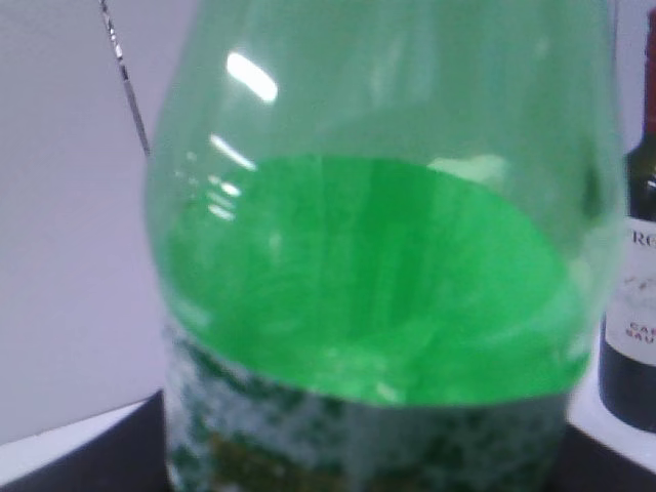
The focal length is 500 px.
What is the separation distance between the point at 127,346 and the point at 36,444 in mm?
77

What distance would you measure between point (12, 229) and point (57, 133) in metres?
0.066

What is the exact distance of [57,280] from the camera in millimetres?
331

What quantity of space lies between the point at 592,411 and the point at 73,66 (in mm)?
388

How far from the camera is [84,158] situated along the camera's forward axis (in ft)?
1.058

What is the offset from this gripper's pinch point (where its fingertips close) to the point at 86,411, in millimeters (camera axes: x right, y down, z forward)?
(-171, 91, 230)

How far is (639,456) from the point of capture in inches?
11.17

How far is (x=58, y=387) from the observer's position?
1.119 ft

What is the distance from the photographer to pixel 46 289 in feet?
1.082

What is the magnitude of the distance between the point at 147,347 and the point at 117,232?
8.7 centimetres

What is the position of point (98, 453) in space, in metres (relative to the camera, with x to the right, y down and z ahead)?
(-0.034, 0.032, 0.074)

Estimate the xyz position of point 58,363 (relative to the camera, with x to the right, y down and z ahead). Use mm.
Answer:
(-182, 88, 339)

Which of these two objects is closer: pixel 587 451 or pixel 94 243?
pixel 587 451

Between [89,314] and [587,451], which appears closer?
[587,451]

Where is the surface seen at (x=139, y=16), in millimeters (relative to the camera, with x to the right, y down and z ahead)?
(-118, -133, 314)

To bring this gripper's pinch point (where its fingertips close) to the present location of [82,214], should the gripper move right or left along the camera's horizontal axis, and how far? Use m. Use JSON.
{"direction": "left", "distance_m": 0.163}

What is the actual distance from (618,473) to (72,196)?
0.334m

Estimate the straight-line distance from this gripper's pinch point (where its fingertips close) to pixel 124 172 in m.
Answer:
0.263

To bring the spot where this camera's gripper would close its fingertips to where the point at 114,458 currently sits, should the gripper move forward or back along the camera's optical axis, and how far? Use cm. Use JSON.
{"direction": "back", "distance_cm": 5.0}

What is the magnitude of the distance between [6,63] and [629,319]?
396mm

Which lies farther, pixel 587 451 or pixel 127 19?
pixel 127 19

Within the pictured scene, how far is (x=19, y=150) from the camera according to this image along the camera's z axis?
311 millimetres

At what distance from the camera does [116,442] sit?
7.8 centimetres

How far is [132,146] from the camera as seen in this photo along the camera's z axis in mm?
330

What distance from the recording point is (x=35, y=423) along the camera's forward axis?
0.336 meters
